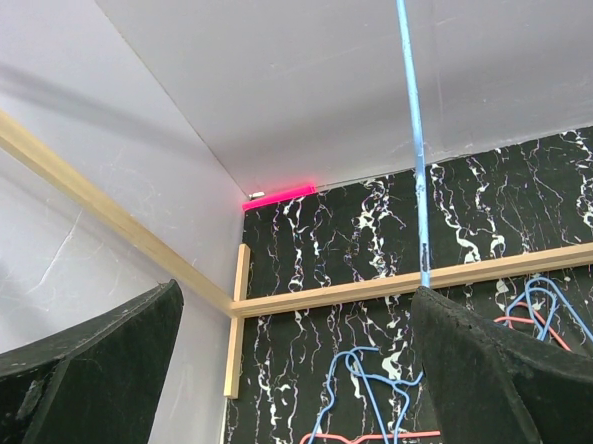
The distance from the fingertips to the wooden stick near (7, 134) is 33 centimeters.
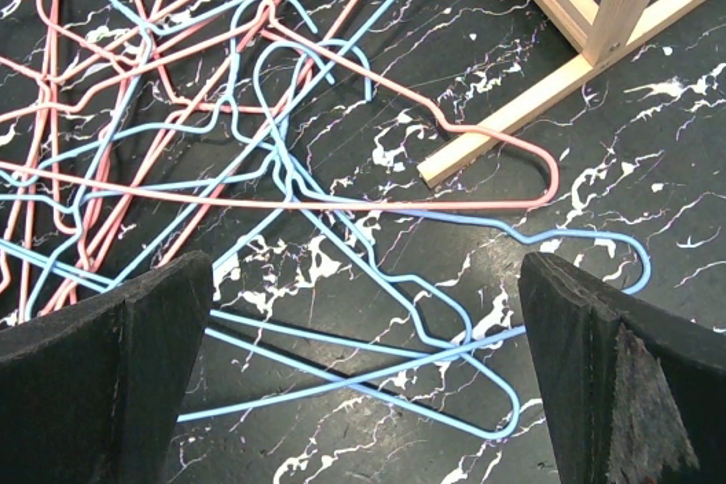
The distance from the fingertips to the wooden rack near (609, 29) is 22 centimeters.
